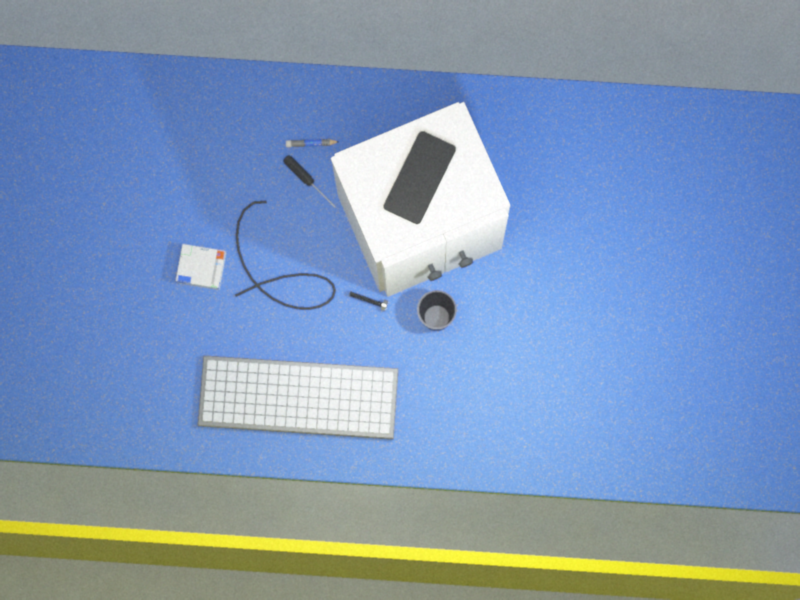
**From the viewpoint of this shot, is the phone seen at (419, 178) under 5 meters away?
1. No
2. Yes**
2.

**How far back from the lens is point (413, 363)?
1. 4.02 meters
2. 2.42 meters
3. 1.45 meters**
1.

**What's the z-distance of point (325, 278) from the camera?
1. 4.04 meters
2. 2.04 meters
3. 2.87 meters
4. 5.69 meters**
1.

**What's the distance from my viewpoint to the screwdriver seen at (302, 174)?
1. 4.06 meters
2. 2.47 meters
3. 10.97 meters
4. 6.68 meters**
1.

**Of the two, point (343, 365) and point (384, 491), which is closest to the camera?
1. point (384, 491)
2. point (343, 365)**
2.

**what is distance of the box seen at (200, 267) to the camera
1. 4.03 meters
2. 8.41 meters**
1.

**Tell me the distance between the camera and point (62, 579).
1. 4.60 meters
2. 2.73 meters
3. 7.75 meters**
1.

